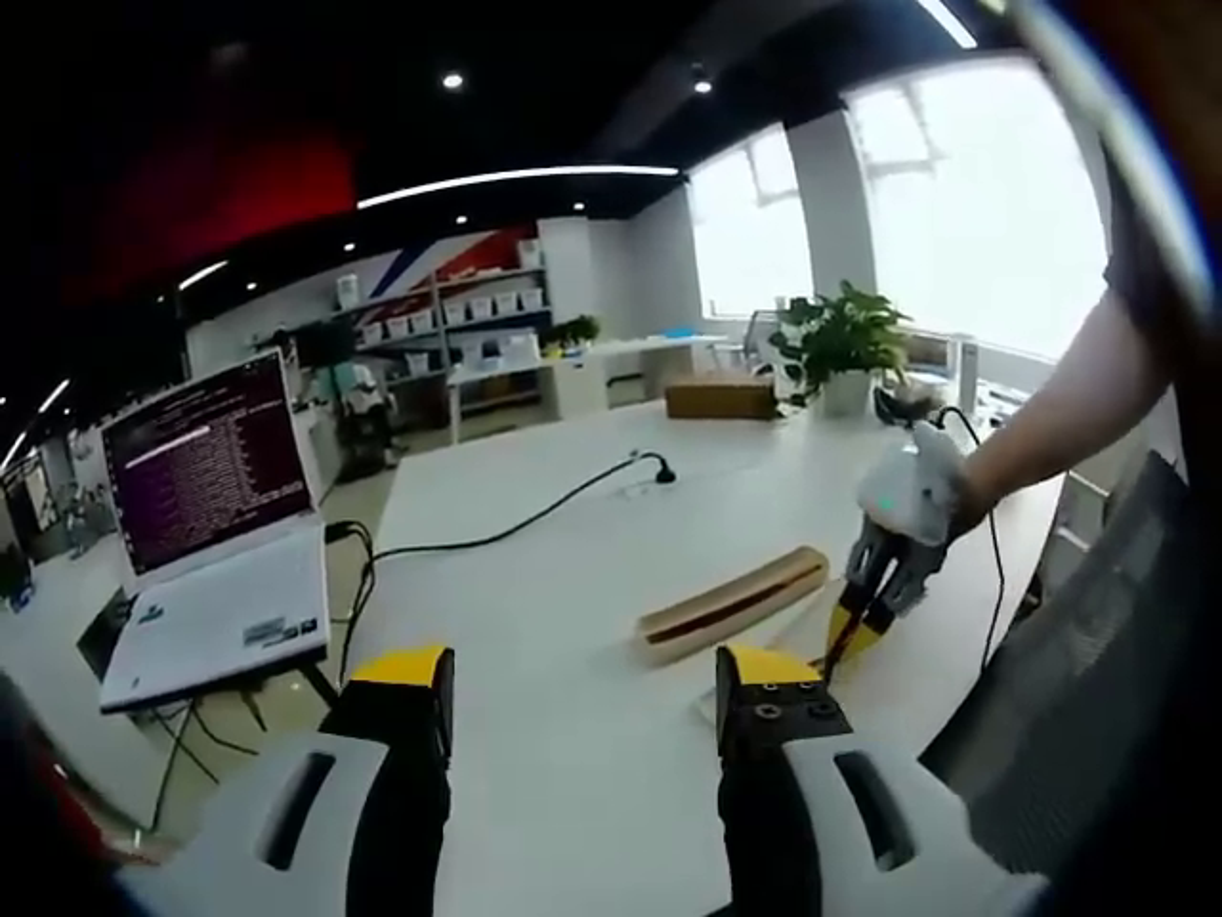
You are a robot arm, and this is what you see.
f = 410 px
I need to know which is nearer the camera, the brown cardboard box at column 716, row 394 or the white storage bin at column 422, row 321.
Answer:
the brown cardboard box
